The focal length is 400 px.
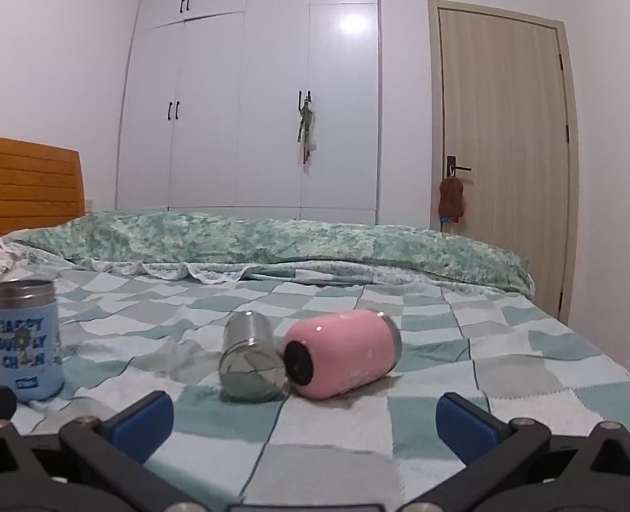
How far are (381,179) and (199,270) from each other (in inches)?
56.62

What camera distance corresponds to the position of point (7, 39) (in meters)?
1.372

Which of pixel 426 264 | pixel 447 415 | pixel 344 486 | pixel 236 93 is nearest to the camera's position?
pixel 447 415

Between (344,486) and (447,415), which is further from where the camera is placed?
(344,486)

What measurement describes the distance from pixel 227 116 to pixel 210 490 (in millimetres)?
2451

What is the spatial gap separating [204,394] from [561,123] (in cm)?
252.9

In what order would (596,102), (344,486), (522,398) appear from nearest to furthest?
(344,486) < (522,398) < (596,102)

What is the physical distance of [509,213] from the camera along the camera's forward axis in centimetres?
214.4

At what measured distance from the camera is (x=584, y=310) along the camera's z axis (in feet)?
6.436

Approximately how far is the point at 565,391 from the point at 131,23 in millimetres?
3231

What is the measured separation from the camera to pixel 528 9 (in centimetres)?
201.7

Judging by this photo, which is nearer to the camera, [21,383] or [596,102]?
[21,383]

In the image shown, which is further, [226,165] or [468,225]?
[226,165]

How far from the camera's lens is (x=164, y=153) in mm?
2459

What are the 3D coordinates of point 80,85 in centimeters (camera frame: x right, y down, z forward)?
(-142.4, -109.3, 202.4)

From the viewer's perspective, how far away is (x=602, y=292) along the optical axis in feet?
5.842

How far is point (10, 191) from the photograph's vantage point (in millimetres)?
1504

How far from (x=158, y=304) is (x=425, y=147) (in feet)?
6.139

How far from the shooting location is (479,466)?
2.61 inches

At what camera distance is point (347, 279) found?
102.8cm

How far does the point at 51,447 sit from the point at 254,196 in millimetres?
2358

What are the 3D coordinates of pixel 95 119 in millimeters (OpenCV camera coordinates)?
(-1400, -917, 2229)

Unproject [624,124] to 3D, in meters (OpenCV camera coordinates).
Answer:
(1.571, -0.722, 1.530)
